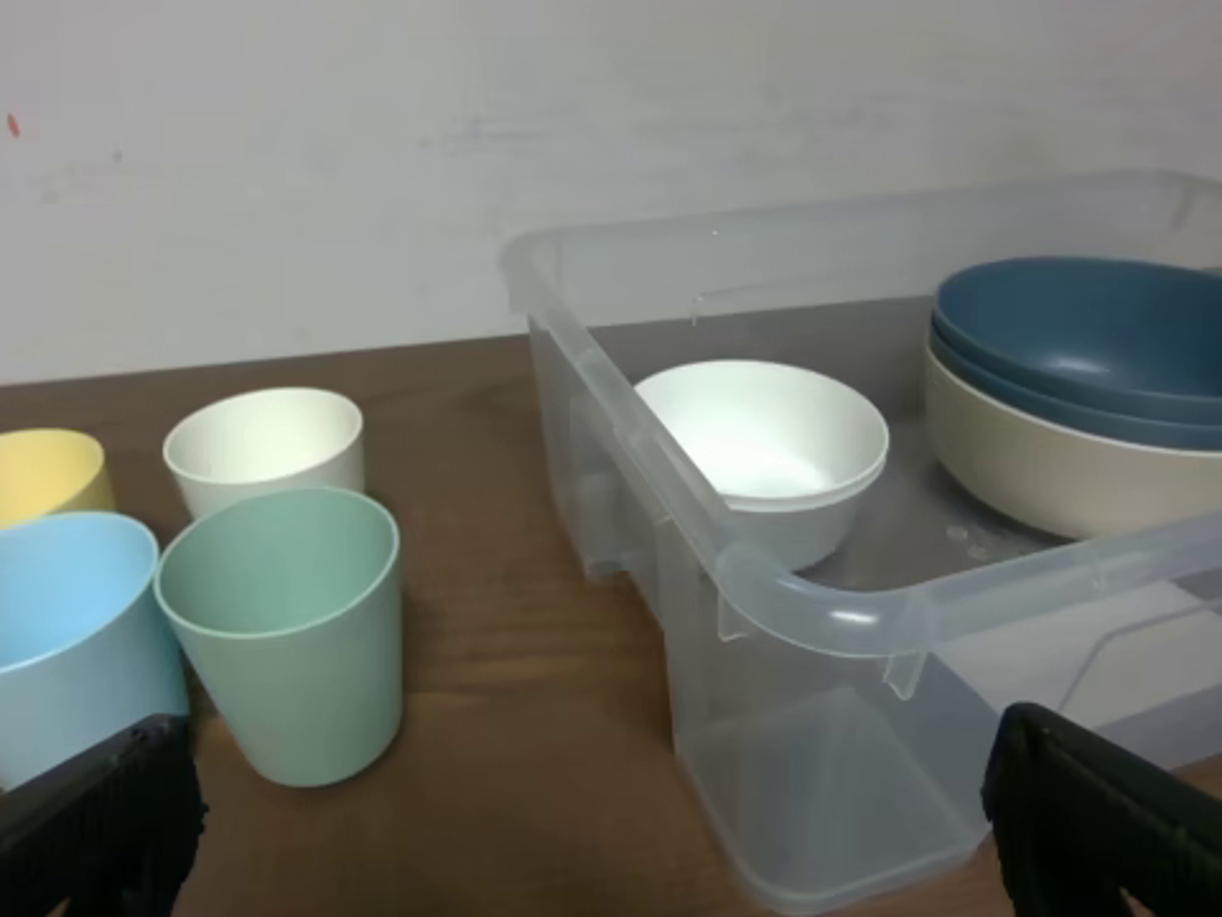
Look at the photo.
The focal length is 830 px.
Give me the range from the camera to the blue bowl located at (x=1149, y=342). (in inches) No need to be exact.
16 in

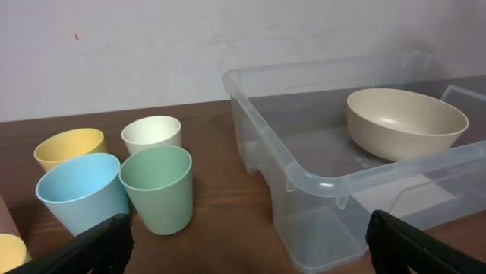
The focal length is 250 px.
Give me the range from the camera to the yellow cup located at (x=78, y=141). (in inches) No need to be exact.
13 in

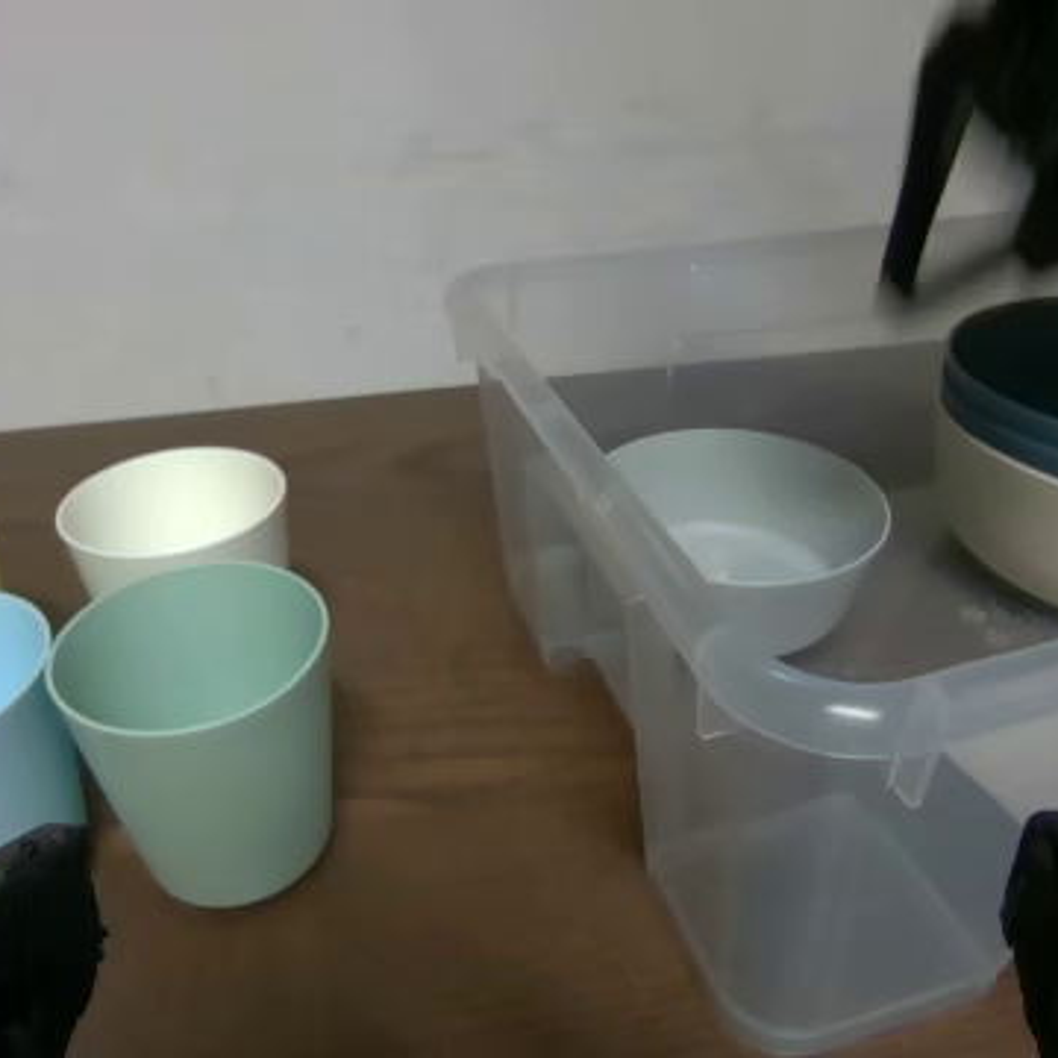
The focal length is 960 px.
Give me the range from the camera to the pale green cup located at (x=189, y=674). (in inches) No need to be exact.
12 in

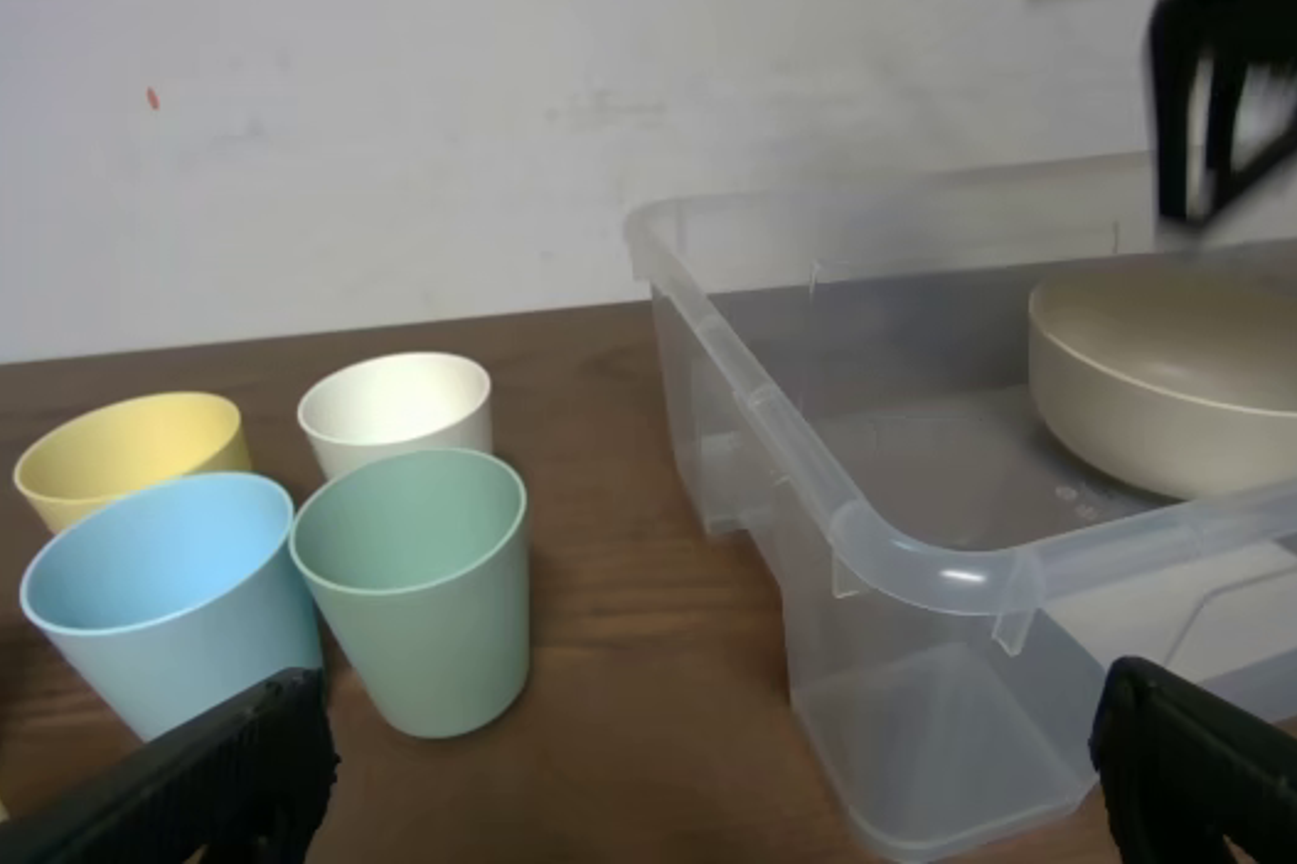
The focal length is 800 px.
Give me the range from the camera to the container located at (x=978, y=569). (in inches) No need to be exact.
6 in

